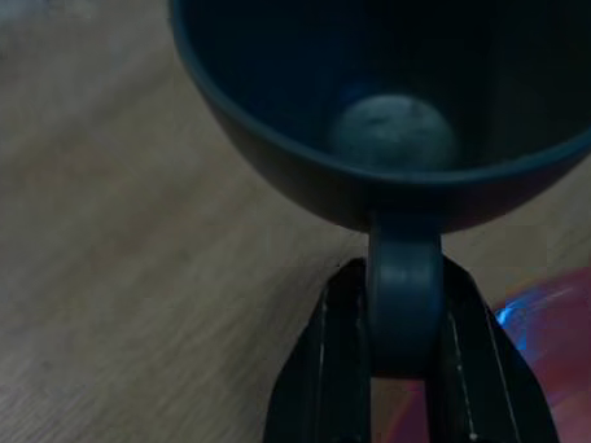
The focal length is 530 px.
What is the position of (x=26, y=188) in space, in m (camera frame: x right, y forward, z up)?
(-0.127, 0.263, 0.016)

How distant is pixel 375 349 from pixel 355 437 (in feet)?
0.058

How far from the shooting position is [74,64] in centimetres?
30.7

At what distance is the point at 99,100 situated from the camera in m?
0.291

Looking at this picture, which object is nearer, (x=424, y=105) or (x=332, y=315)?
(x=332, y=315)

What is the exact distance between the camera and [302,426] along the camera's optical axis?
68 millimetres

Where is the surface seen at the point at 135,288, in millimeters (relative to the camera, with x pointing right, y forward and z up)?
(-66, 227, -27)

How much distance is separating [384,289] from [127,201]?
0.194 meters

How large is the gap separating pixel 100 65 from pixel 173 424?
20.5cm

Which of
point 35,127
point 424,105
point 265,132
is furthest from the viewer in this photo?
point 35,127

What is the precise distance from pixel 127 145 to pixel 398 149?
166mm

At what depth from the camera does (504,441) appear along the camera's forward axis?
0.064 meters

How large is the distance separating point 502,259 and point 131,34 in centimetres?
24.5

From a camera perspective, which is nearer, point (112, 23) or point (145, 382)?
point (145, 382)

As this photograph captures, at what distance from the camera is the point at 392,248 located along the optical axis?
0.274 ft

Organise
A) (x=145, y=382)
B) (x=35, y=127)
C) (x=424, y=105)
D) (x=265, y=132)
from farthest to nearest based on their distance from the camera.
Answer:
(x=35, y=127) → (x=145, y=382) → (x=424, y=105) → (x=265, y=132)

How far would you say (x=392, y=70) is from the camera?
0.498 feet

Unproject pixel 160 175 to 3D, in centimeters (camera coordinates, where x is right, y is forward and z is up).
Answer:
(-6.4, 25.9, 2.2)

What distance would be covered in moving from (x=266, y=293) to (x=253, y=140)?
0.146 meters

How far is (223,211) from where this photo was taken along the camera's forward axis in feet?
0.797

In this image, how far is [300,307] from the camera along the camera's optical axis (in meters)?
0.214

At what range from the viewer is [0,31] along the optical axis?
0.328 meters

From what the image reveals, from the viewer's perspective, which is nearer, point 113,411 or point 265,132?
point 265,132
